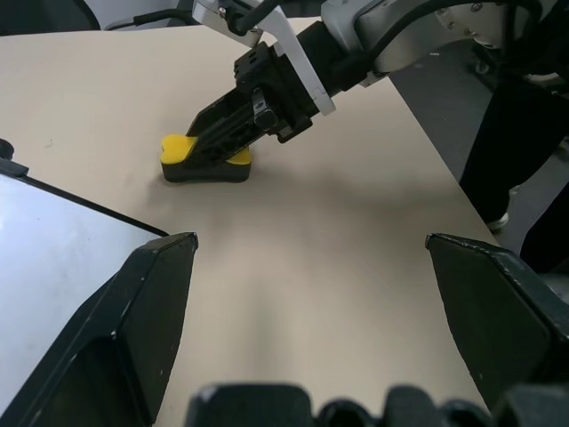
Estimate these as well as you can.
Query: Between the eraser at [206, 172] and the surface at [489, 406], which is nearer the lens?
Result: The surface at [489, 406].
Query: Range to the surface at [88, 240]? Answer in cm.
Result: Roughly 18.8 cm.
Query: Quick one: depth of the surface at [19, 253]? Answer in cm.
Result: Roughly 16.2 cm.
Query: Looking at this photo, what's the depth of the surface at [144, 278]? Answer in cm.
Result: Roughly 6.7 cm.
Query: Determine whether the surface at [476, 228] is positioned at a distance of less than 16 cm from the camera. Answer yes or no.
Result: No.
